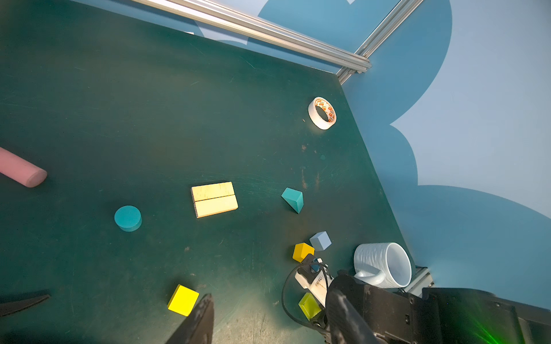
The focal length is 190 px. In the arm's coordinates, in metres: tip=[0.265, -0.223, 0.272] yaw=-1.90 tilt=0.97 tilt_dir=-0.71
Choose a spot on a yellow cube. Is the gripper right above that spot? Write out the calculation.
Yellow cube: pixel (184, 297)
Going straight down, the gripper lands at: (192, 289)
Gap right in the picture ≈ -0.009 m
Gap up in the picture ≈ -0.010 m
Picture right, in the arm's axes = (cos(yaw), sin(yaw)) = (cos(-1.90), sin(-1.90)) = (-0.323, -0.946)
Picture up, in the arm's axes = (-sin(yaw), cos(yaw)) = (0.946, -0.323)
Move = gap right × picture right + gap up × picture up = -0.009 × (-0.323, -0.946) + (-0.010) × (0.946, -0.323) = (-0.007, 0.012) m
Target = tip + move = (0.265, -0.223) + (-0.007, 0.012) = (0.258, -0.211) m
Distance to move = √((-0.007)² + 0.012²) = 0.014 m
Lined up (within 0.02 m)? 0.014 < 0.02, so yes
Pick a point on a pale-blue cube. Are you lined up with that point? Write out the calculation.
Pale-blue cube: pixel (320, 241)
Going straight down, the gripper lands at: (192, 289)
Gap right in the picture ≈ 0.251 m
Gap up in the picture ≈ 0.081 m
Picture right, in the arm's axes = (cos(yaw), sin(yaw)) = (cos(-1.90), sin(-1.90)) = (-0.323, -0.946)
Picture up, in the arm's axes = (-sin(yaw), cos(yaw)) = (0.946, -0.323)
Move = gap right × picture right + gap up × picture up = 0.251 × (-0.323, -0.946) + 0.081 × (0.946, -0.323) = (-0.004, -0.264) m
Target = tip + move = (0.265, -0.223) + (-0.004, -0.264) = (0.261, -0.487) m
Distance to move = √((-0.004)² + (-0.264)²) = 0.264 m
Lined up (within 0.02 m)? 0.264 ≥ 0.02, so no
